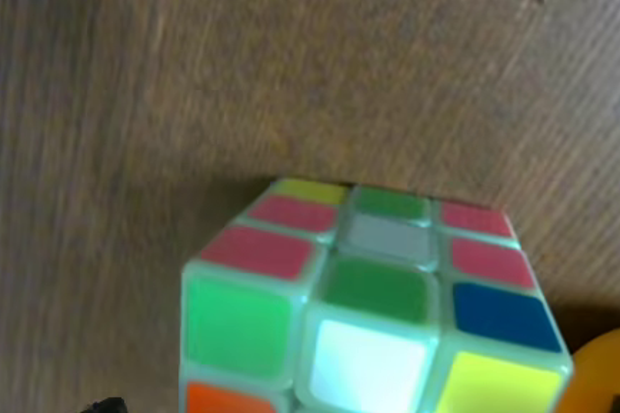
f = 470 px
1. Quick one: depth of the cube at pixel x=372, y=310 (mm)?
Roughly 63 millimeters from the viewpoint.
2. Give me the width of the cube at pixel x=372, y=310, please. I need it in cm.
That'd be about 1.7 centimeters.
